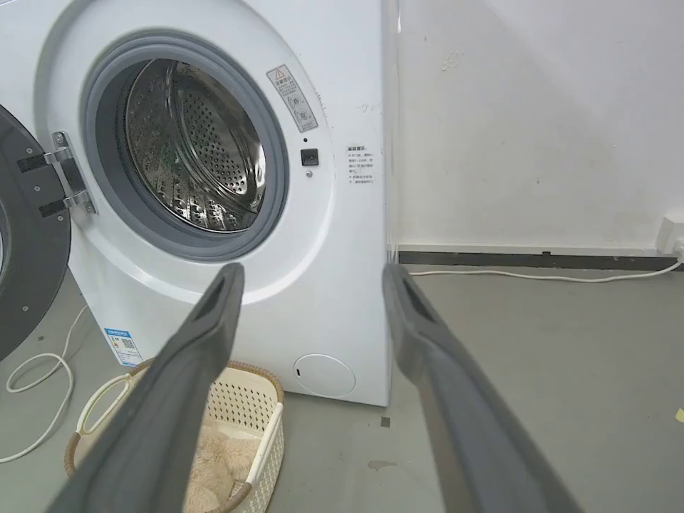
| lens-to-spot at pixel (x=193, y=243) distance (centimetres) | 58.0 |
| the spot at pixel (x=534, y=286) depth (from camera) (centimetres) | 98.1 |
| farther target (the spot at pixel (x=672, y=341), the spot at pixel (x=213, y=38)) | spot at pixel (x=672, y=341) |
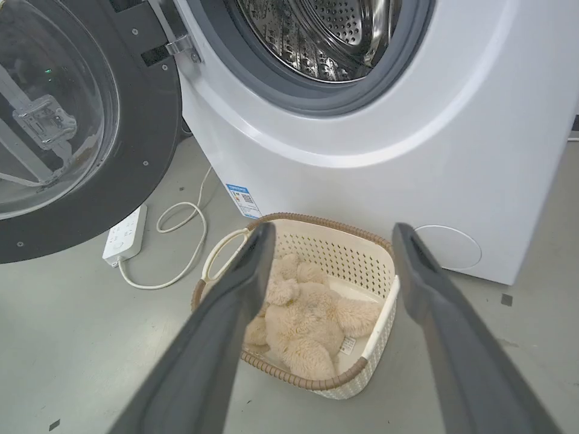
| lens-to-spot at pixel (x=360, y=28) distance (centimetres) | 64.7 |
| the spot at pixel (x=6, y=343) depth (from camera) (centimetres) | 80.2 |
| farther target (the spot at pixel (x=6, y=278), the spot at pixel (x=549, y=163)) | spot at pixel (x=6, y=278) |
